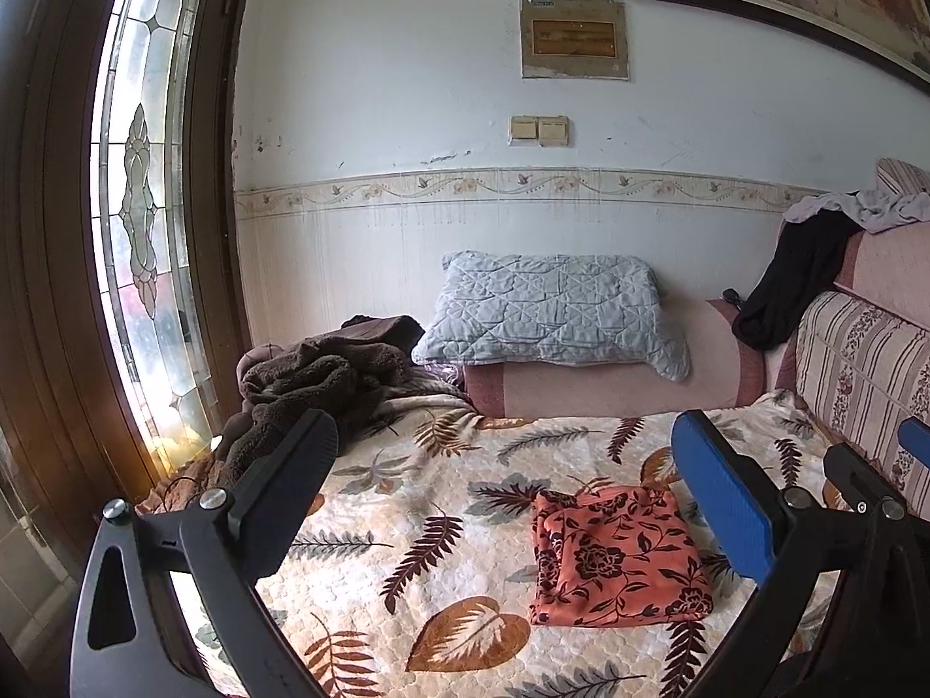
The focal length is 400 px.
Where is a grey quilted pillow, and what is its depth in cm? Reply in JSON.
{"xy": [559, 309], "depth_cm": 92.0}
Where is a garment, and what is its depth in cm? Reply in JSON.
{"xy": [810, 250], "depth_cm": 82.9}
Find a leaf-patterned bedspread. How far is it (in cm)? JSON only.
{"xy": [406, 575], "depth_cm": 45.8}
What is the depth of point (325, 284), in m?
1.28
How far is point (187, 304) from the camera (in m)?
0.95
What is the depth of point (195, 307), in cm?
99.0
